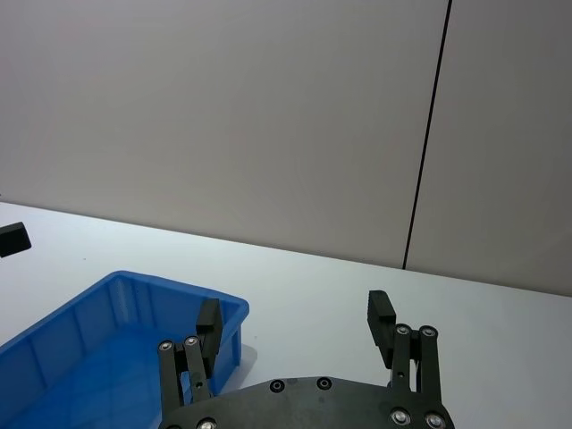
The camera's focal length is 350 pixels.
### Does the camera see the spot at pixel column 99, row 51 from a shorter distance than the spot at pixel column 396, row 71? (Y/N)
N.

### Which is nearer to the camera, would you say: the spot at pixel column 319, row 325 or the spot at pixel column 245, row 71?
The spot at pixel column 319, row 325.

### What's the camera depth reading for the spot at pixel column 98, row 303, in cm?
38.9 centimeters.

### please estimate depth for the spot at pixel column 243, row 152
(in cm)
59.3 centimeters.

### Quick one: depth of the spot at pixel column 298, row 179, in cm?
58.2 centimeters.

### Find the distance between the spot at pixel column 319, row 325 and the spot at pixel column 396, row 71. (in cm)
35.5 centimeters.

